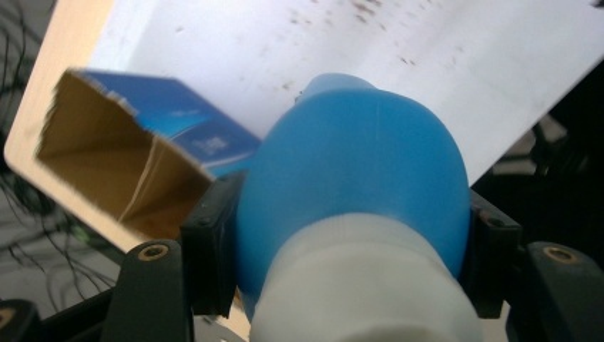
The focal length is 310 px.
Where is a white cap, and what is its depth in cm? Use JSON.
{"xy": [361, 285], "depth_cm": 4.9}
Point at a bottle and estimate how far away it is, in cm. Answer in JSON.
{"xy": [353, 211], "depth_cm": 6.9}
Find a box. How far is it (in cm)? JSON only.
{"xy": [138, 143], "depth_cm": 41.1}
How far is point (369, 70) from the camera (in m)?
0.369
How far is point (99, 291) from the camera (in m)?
1.436
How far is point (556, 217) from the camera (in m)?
0.499
